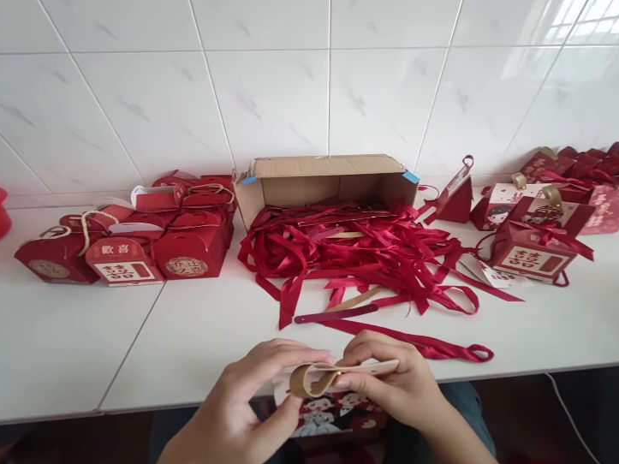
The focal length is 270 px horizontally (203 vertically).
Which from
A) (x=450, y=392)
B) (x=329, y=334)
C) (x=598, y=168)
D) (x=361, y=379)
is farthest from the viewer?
(x=598, y=168)

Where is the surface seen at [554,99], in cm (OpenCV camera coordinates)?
(60.9, -43.5, 61.6)

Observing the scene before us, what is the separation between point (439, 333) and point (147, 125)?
2.638 feet

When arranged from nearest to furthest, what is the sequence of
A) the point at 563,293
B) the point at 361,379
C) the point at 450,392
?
the point at 361,379, the point at 563,293, the point at 450,392

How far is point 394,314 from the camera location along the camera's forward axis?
1.437 ft

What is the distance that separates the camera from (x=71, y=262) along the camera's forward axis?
0.48m

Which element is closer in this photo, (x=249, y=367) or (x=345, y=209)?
(x=249, y=367)

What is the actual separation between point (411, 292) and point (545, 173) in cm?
60.9

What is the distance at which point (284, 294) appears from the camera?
0.48 metres

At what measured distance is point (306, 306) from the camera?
0.46 m

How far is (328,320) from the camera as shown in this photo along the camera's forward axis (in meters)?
0.44

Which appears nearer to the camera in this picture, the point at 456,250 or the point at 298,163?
the point at 298,163

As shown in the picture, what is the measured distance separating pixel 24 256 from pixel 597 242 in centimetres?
113.4

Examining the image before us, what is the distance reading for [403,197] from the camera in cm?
56.8

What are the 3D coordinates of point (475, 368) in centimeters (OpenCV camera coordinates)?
(22.1, 23.9, 37.9)

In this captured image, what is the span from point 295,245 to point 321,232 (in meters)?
0.07

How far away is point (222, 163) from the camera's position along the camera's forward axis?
0.71 m

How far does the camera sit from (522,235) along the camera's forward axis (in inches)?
18.16

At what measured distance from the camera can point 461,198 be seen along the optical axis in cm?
62.6

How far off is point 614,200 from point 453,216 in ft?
1.04

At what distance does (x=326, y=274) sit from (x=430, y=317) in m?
0.19

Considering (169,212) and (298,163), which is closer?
(298,163)

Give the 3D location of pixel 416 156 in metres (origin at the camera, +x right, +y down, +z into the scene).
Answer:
(0.297, -0.277, 0.718)
